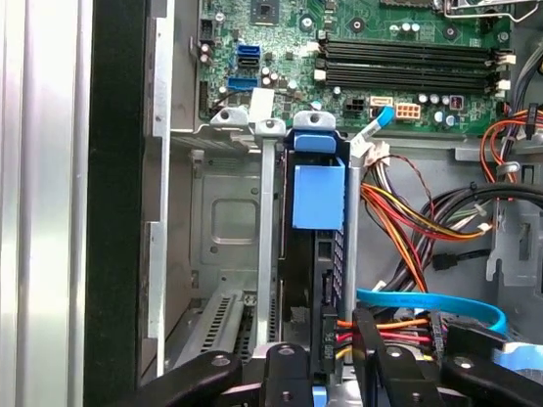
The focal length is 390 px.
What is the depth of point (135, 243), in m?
0.139
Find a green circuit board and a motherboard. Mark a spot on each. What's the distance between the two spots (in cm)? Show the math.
Green circuit board: pixel (229, 8), depth ≈ 29.0 cm
Motherboard: pixel (331, 22), depth ≈ 29.6 cm
Gap across the image ≈ 7.8 cm
Depth gap = 29.6 − 29.0 = 0.6 cm
Distance = √(gap across the image² + depth gap²) = √(7.8² + 0.6²) = 7.8 cm
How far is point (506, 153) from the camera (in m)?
0.291
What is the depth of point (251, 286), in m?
0.308
